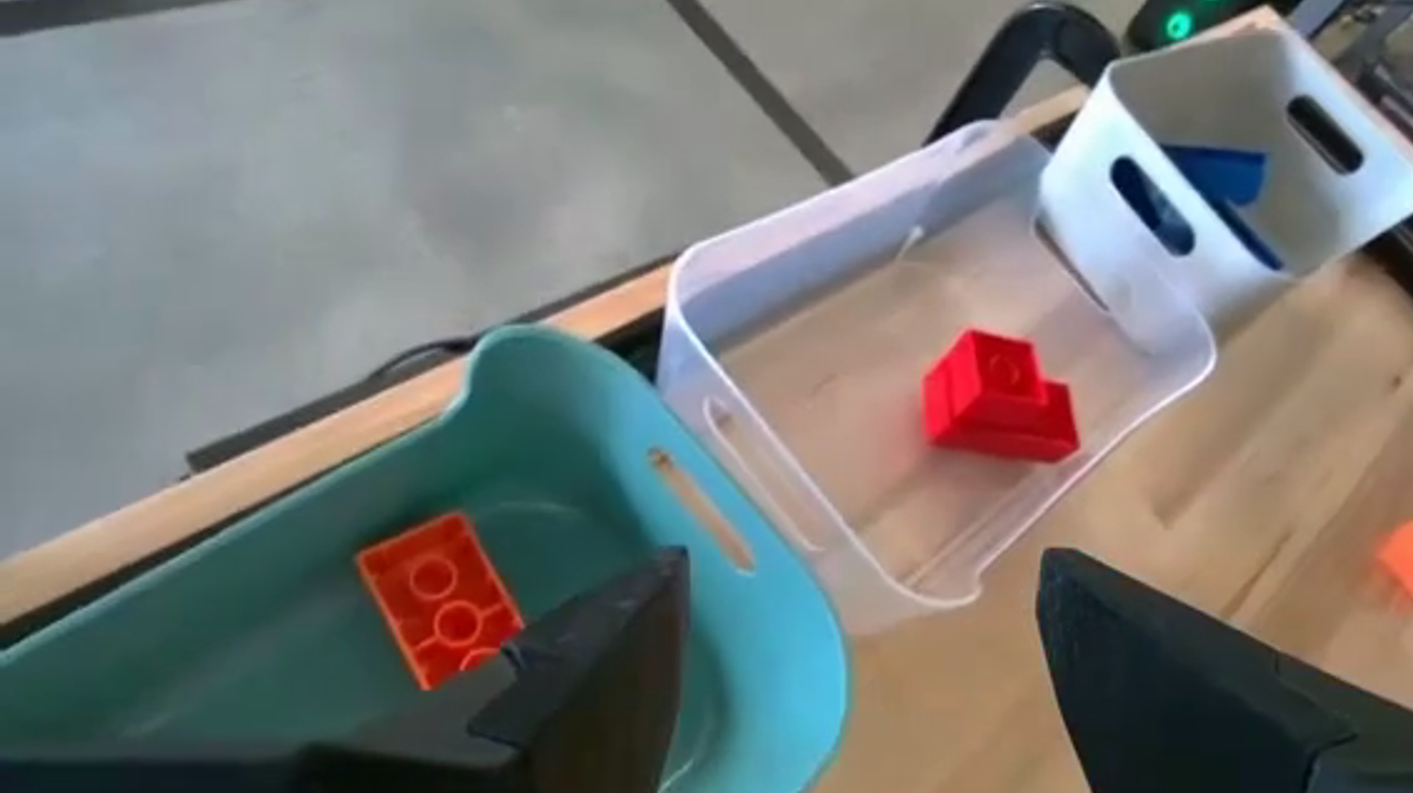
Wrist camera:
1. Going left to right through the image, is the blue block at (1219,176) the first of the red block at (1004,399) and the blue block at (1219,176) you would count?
No.
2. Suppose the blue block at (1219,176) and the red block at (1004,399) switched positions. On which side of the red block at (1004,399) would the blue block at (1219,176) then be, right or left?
Left.
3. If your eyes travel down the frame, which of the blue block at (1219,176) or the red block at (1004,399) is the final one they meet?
The red block.
